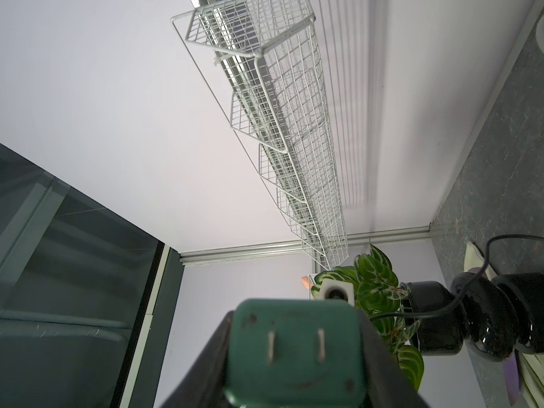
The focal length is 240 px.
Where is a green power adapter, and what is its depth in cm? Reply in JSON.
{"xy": [294, 364], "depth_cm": 6.8}
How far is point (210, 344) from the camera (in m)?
0.074
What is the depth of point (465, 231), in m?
0.524
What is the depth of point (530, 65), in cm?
30.0
